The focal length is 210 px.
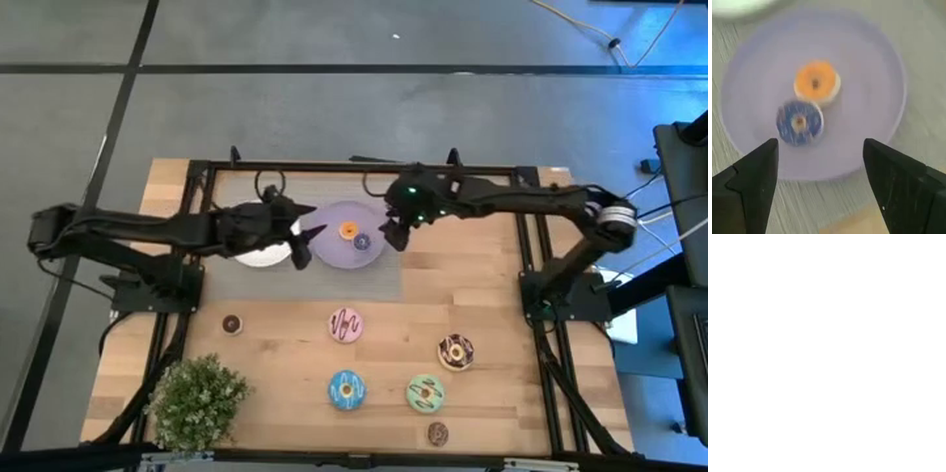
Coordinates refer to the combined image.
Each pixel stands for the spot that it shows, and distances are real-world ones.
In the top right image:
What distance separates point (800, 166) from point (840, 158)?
40 millimetres

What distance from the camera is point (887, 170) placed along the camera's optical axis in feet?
0.285

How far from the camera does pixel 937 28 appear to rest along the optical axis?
0.268 m

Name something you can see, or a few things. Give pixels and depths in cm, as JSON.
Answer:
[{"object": "orange mini", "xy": [816, 80], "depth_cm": 22.5}]

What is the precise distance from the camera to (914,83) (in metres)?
0.248

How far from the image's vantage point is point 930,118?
0.772 ft

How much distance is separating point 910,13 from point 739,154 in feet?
0.879

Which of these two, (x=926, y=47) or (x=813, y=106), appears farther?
(x=926, y=47)

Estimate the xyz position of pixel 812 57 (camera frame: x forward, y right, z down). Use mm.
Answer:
(257, -21, -72)

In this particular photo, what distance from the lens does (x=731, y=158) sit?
228 mm

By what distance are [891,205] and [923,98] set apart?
18.3cm

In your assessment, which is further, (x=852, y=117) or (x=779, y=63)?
(x=779, y=63)

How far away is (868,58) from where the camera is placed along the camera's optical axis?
247 millimetres

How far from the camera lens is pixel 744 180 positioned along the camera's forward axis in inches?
2.48

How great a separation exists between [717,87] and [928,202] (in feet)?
0.868

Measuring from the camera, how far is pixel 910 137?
0.230 metres

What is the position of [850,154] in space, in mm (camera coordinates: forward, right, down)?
(213, 20, 37)

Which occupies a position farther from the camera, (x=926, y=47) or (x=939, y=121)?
(x=926, y=47)
